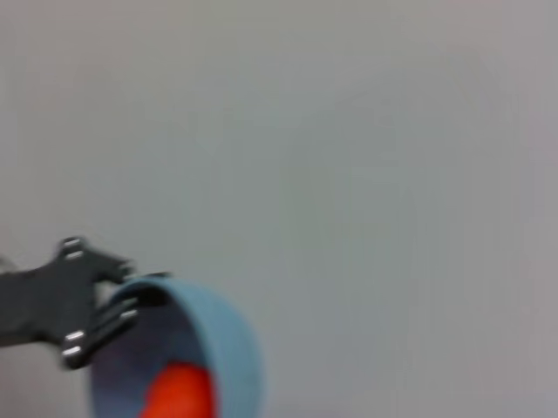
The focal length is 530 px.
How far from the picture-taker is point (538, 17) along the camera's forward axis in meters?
0.374

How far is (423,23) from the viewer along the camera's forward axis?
16.00 inches

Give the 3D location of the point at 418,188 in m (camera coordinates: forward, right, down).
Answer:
(0.430, 0.109, -0.018)

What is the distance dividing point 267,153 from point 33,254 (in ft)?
1.266

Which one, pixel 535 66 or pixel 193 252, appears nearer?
pixel 535 66

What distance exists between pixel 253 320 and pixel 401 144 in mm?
244

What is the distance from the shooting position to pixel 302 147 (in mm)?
462

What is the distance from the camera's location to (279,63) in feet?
1.515

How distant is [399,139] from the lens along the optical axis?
16.64 inches

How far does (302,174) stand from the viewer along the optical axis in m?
0.471

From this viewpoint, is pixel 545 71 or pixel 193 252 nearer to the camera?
pixel 545 71

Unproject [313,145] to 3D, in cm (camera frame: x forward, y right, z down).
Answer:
(45.6, 2.5, -5.6)

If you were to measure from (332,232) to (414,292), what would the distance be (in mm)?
88

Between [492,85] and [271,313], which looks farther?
[271,313]

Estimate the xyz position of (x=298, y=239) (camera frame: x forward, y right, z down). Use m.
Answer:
(0.496, 0.013, 0.028)

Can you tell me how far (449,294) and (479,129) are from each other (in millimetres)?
141

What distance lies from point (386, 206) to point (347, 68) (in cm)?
12.0

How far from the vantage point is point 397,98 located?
418 millimetres

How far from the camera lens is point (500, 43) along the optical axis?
1.266ft

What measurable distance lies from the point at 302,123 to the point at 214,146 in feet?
0.323

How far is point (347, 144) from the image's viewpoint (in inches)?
17.42
